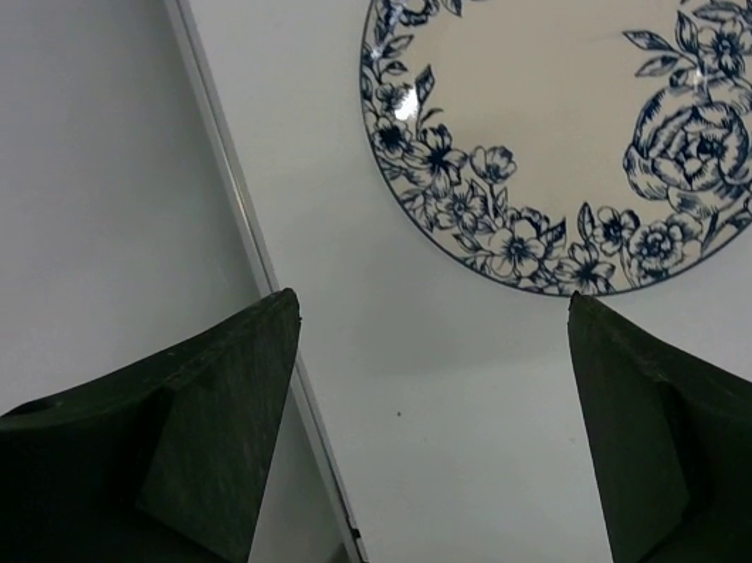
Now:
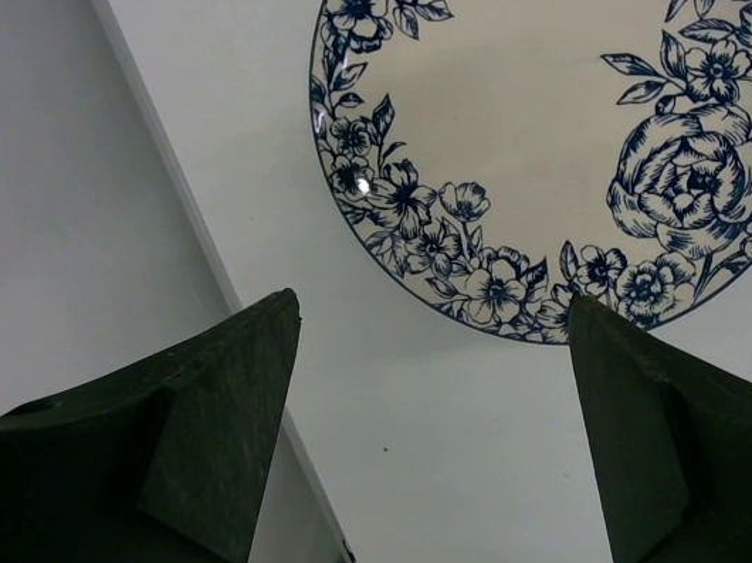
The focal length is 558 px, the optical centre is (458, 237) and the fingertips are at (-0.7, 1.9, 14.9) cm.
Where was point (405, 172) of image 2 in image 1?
[439, 136]
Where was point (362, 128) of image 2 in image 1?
[404, 93]
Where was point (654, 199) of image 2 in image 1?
[666, 163]
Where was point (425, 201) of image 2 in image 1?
[456, 164]
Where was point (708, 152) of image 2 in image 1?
[716, 120]
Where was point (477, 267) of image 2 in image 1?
[501, 226]
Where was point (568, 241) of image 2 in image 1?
[586, 203]
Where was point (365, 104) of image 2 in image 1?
[408, 72]
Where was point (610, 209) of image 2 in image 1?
[626, 172]
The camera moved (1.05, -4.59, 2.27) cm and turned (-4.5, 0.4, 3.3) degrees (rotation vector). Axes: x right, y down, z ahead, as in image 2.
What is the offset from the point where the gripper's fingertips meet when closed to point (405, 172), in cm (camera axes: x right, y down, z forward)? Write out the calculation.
In image 1: (439, 136)
Lens distortion: small
With the camera's turn undone = (439, 136) rotated by (4.5, -0.4, -3.3) degrees = (428, 91)
Disparity in y = 91 - 172 = -81 px
Pixels from centre = 91 - 237 = -146 px
Depth = (focal length · move down - pixels from centre · move ahead) / disparity = (558 · (-4.59) - (-146) · 2.27) / (-81) = (-2561.22 - (-331.42)) / (-81) = -2229.8 / (-81) = 27.5 cm
Right of the camera = (x - centre x) · depth / focal length = (405 - 458) · 27.5 / 558 = -2.6 cm
Down from the camera = (y - centre y) · depth / focal length = (172 - 237) · 27.5 / 558 = -3.2 cm
From the fingertips = (right, down, depth) - fingertips = (-2.6, -3.2, 27.5) - (-0.7, 1.9, 14.9) = (-1.9, -5.1, 12.6) cm
Between the fingers? no
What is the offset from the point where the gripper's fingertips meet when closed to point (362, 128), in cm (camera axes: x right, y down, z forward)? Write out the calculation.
In image 1: (404, 93)
Lens distortion: small
With the camera's turn undone = (404, 93) rotated by (4.5, -0.4, -3.3) degrees = (389, 49)
Disparity in y = 49 - 128 = -79 px
Pixels from centre = 49 - 237 = -188 px
Depth = (focal length · move down - pixels from centre · move ahead) / disparity = (558 · (-4.59) - (-188) · 2.27) / (-79) = (-2561.22 - (-426.76)) / (-79) = -2134.46 / (-79) = 27.0 cm
Right of the camera = (x - centre x) · depth / focal length = (362 - 458) · 27.0 / 558 = -4.6 cm
Down from the camera = (y - centre y) · depth / focal length = (128 - 237) · 27.0 / 558 = -5.3 cm
From the fingertips = (right, down, depth) - fingertips = (-4.6, -5.3, 27.0) - (-0.7, 1.9, 14.9) = (-3.9, -7.2, 12.1) cm
Between the fingers? no
